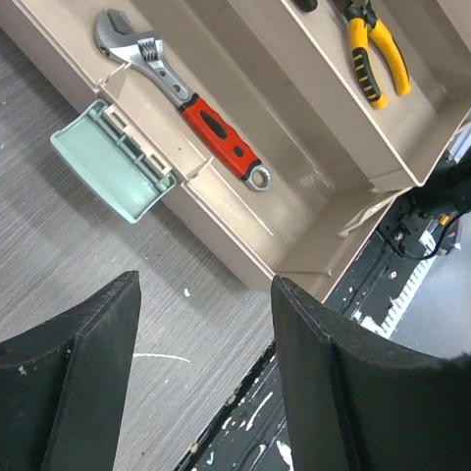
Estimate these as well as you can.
**Question:** To center the gripper on the adjustable wrench, go left or right?
**Answer:** left

**Question:** Find the distance between the adjustable wrench and the camera. Measure in centimeters.
**Answer:** 39.2 cm

